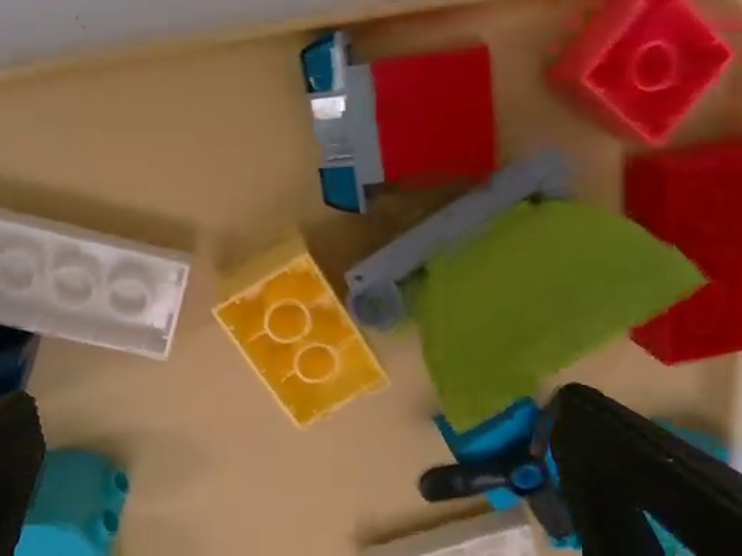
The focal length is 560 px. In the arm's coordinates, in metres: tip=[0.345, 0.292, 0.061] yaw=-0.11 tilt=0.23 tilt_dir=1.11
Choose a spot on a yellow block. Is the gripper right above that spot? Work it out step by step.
Yellow block: pixel (303, 344)
Going straight down, the gripper lands at: (280, 282)
Error right in the picture ≈ 0.006 m
Error up in the picture ≈ -0.019 m
Picture right, in the arm's axes = (cos(yaw), sin(yaw)) = (cos(-0.11), sin(-0.11)) = (0.994, -0.110)
Picture up, in the arm's axes = (-sin(yaw), cos(yaw)) = (0.110, 0.994)
Move = error right × picture right + error up × picture up = 0.006 × (0.994, -0.110) + (-0.019) × (0.110, 0.994) = (0.004, -0.020) m
Goal = tip + move = (0.345, 0.292) + (0.004, -0.020) = (0.349, 0.272) m
Length of the move = √(0.004² + (-0.020)²) = 0.02040 m
Lined up (within 0.02 m)? 0.02040 ≥ 0.02, so no
